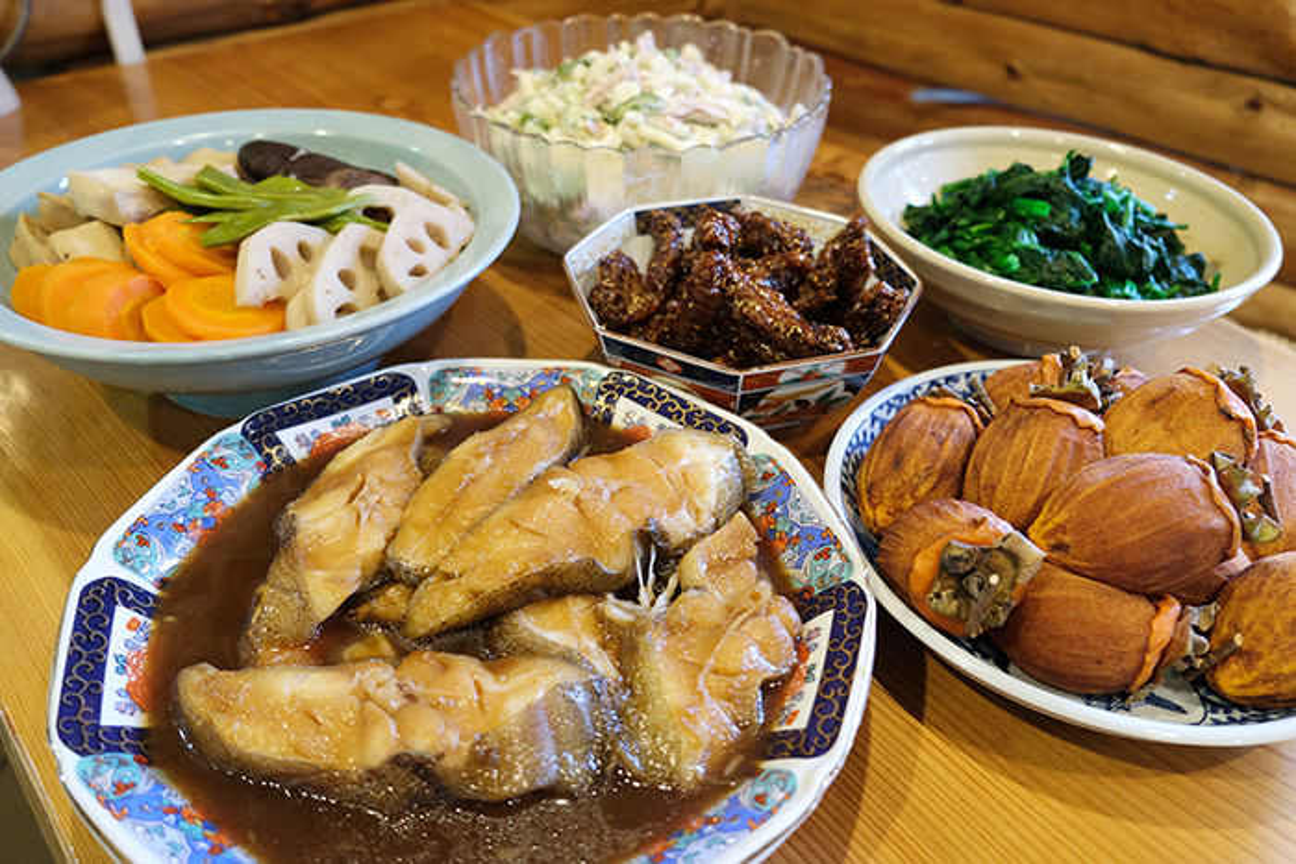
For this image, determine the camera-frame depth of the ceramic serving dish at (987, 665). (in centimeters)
38.2 cm
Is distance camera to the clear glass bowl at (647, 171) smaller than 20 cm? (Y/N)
N
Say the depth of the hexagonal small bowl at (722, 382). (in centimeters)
46.0 cm
